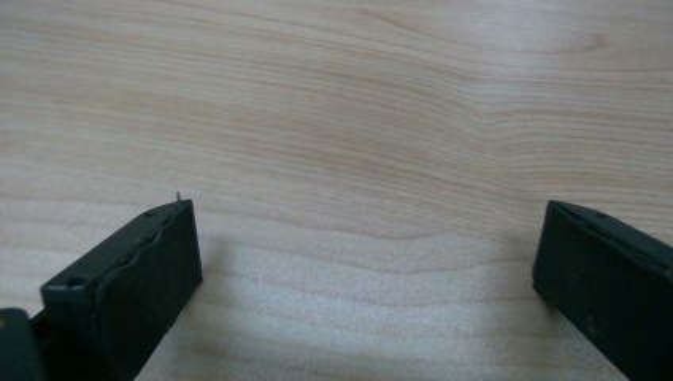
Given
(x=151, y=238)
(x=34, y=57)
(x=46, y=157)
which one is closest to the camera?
(x=151, y=238)

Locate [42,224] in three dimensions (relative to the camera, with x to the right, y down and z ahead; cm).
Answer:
(-8.8, 1.0, 10.2)

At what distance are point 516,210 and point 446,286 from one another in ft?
0.109

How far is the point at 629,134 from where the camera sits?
0.382 feet

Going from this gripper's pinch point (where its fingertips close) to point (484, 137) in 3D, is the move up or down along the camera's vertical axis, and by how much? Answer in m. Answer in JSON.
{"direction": "up", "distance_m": 0.024}

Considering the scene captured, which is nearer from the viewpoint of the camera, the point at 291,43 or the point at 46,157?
the point at 46,157

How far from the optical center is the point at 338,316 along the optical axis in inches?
3.56

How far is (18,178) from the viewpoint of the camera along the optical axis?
109 millimetres

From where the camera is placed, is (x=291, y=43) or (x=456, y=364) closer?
(x=456, y=364)

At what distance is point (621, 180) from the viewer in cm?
10.9

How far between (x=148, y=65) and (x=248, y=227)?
80mm

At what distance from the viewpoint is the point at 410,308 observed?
91mm

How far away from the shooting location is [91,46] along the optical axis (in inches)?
5.35

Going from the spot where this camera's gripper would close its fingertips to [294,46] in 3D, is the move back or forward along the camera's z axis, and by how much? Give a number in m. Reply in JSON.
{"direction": "forward", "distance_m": 0.023}

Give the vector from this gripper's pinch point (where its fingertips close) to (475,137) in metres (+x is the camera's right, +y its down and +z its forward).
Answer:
(0.038, -0.024, 0.003)

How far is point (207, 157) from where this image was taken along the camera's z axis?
112mm

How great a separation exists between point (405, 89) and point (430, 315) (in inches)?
3.05

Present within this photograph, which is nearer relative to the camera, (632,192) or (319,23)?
(632,192)

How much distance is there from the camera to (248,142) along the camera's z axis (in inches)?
4.52

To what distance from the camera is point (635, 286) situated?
0.195 feet

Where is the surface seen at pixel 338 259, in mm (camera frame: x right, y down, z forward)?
(1, 20, 97)

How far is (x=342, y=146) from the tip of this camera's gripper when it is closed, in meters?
0.022

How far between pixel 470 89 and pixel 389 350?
0.305 feet

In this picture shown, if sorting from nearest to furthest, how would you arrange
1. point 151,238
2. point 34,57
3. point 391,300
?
point 151,238 < point 391,300 < point 34,57

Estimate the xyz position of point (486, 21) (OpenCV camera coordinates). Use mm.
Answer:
(62, -70, 142)

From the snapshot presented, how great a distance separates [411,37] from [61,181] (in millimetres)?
134
